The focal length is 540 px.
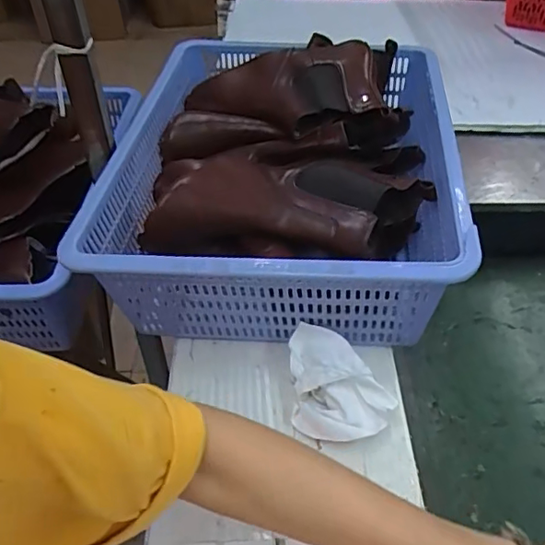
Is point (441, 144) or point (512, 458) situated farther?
point (441, 144)

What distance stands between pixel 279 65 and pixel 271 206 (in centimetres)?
26.0

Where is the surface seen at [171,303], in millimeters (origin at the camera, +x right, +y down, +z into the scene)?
(-98, 30, 538)

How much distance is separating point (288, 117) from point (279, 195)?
0.550 feet

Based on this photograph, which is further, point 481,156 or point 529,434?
point 481,156

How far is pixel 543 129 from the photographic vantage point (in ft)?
2.916

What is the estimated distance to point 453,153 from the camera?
0.610 meters

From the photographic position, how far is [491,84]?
0.942 metres

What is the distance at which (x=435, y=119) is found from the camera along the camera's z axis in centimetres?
63.6

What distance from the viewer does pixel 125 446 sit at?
0.313 meters

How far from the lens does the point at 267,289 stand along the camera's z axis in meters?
0.504

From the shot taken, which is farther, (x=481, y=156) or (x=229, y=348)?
(x=481, y=156)

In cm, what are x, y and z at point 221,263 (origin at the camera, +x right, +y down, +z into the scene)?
(-4.3, -0.8, 46.7)

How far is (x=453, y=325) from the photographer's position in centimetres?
65.0

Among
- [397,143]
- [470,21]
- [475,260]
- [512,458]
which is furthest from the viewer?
[470,21]

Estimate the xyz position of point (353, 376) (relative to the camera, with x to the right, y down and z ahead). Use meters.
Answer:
(0.076, 0.096, 0.501)

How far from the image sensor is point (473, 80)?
936 millimetres

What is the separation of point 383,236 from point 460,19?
2.703ft

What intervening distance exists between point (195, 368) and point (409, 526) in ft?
1.008

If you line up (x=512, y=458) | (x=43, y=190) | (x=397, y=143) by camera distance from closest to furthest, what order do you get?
(x=512, y=458)
(x=397, y=143)
(x=43, y=190)

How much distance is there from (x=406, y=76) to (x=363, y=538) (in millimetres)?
654

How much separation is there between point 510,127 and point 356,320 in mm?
554

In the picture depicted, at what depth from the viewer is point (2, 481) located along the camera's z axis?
252mm
